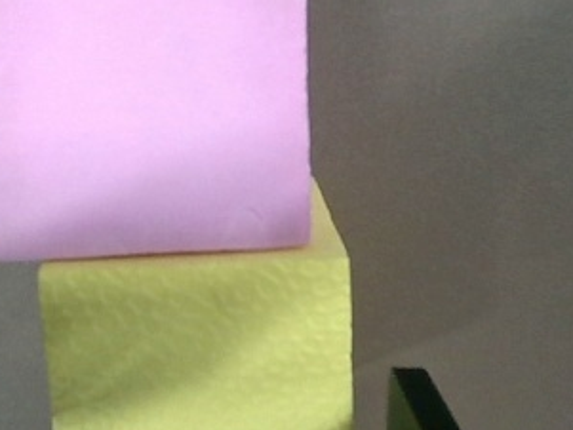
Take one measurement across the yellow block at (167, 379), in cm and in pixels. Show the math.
Physical span ~ 5.8 cm
Opposite edges: (50, 390), (351, 362)
Span in pixels = sqrt((351 - 50)**2 + (390 - 362)**2) = 302 px
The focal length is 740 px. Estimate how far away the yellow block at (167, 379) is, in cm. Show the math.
Distance from the camera = focal length * physical span / span in pixels = 740 * 5.8 / 302 = 14.2 cm
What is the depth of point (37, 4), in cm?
13.4
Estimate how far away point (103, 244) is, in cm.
14.1
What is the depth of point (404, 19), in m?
0.191
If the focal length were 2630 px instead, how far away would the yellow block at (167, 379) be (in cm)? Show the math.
Distance from the camera = focal length * physical span / span in pixels = 2630 * 5.8 / 302 = 50.5 cm
